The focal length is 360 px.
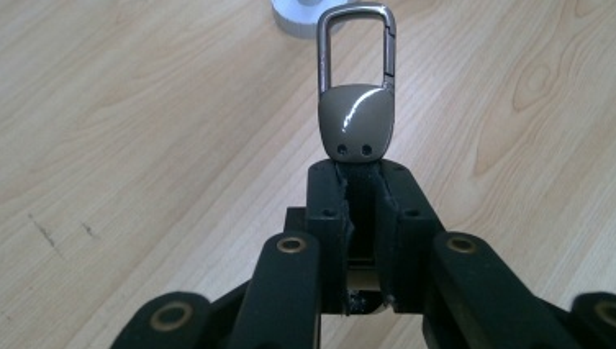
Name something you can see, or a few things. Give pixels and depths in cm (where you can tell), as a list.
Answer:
- grey metal carabiner clip (354, 77)
- white stand (300, 4): 25.5 cm

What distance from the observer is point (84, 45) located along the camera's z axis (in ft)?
0.907

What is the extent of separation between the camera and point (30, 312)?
0.217m

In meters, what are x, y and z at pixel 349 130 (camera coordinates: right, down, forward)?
(0.012, -0.013, 0.104)

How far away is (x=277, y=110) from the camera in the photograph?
9.72 inches

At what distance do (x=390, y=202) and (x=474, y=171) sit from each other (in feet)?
0.528

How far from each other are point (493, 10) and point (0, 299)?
385 mm

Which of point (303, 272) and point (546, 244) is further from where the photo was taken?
point (546, 244)

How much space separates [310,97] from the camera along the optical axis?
24.8 cm

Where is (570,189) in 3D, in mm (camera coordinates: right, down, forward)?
(163, 9, 214)

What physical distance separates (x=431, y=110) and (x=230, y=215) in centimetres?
15.0

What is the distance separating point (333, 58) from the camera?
25.7 centimetres

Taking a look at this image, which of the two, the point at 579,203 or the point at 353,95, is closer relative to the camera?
the point at 353,95

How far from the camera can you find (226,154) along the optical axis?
239 millimetres

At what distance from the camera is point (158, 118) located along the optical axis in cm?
25.2

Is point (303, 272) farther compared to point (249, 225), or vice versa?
point (249, 225)

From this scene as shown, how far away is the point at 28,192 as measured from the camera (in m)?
0.241

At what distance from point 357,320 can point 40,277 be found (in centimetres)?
19.5
